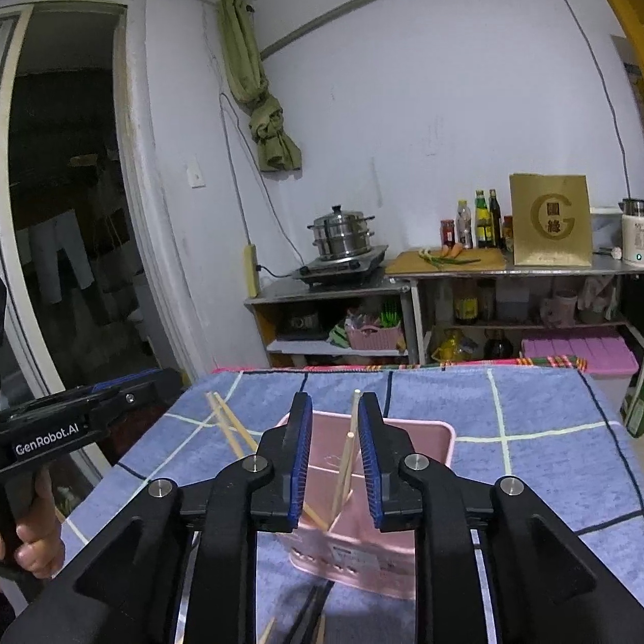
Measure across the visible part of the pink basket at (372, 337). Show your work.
Physical size: about 22.3 cm
Opposite edges: (348, 339), (402, 336)
Size in the image = sqrt((402 - 348)^2 + (339 - 336)^2) = 54 px
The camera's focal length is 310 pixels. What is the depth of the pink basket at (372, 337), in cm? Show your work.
Depth = focal length * physical size / size in the image = 310 * 22.3 / 54 = 128.0 cm
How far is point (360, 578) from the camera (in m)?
0.209
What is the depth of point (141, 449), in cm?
45.8
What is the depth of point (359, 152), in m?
1.390
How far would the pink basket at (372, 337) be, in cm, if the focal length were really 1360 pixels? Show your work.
Depth = focal length * physical size / size in the image = 1360 * 22.3 / 54 = 561.6 cm
